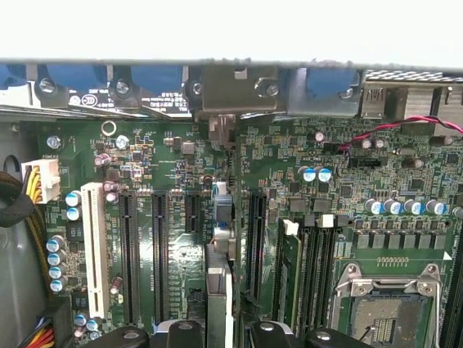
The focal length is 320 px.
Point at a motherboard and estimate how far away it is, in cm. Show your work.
Location: (298, 231)
Edges: (49, 255), (455, 251)
Size in pixels = sqrt((455 - 49)^2 + (255 - 251)^2) = 406 px
Actual size ≈ 27.0 cm
Depth = focal length * actual size / size in pixels = 320 * 27.0 / 406 = 21.3 cm
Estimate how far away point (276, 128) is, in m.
0.20
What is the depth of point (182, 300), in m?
0.22
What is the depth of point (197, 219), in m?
0.20
